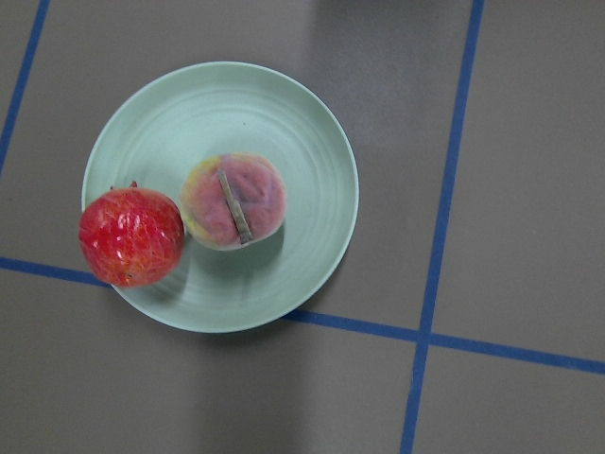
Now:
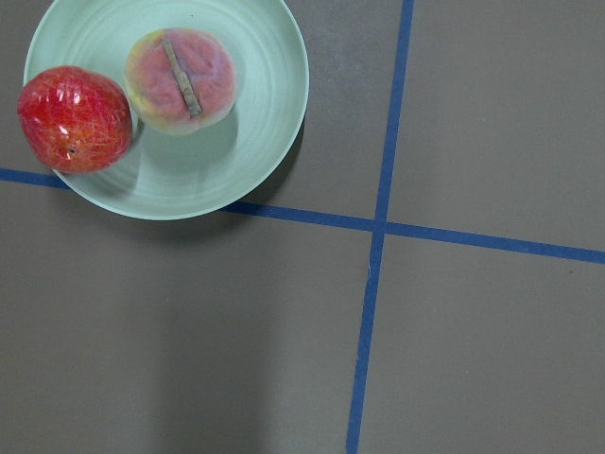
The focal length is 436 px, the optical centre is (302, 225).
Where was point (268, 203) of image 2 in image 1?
[313, 310]
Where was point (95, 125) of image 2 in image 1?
[152, 251]
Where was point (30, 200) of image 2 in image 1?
[85, 300]
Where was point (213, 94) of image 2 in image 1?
[264, 220]
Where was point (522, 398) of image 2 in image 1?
out of view
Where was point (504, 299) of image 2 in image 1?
[549, 417]
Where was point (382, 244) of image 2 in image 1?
[426, 355]
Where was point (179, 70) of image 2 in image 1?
[232, 199]
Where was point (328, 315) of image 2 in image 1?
[369, 425]
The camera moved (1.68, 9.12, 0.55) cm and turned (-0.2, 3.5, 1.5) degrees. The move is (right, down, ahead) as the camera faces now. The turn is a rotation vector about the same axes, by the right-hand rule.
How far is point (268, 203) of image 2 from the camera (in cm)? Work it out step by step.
Same point in image 1: (313, 310)
Lens distortion: small
With the camera's turn undone = (313, 310) rotated by (0.2, -3.5, -1.5) degrees = (289, 308)
Disparity in y = 308 - 203 = 105 px
Pixels from centre = 308 - 225 = 83 px
Depth = (focal length * move down - pixels from centre * move ahead) / disparity = (436 * 9.12 - 83 * 0.55) / 105 = (3976.32 - 45.65) / 105 = 3930.67 / 105 = 37.4 cm
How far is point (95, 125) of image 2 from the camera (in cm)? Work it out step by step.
Same point in image 1: (152, 251)
Lens distortion: small
With the camera's turn undone = (152, 251) rotated by (0.2, -3.5, -1.5) degrees = (122, 254)
Disparity in y = 254 - 125 = 129 px
Pixels from centre = 254 - 225 = 29 px
Depth = (focal length * move down - pixels from centre * move ahead) / disparity = (436 * 9.12 - 29 * 0.55) / 129 = (3976.32 - 15.95) / 129 = 3960.37 / 129 = 30.7 cm
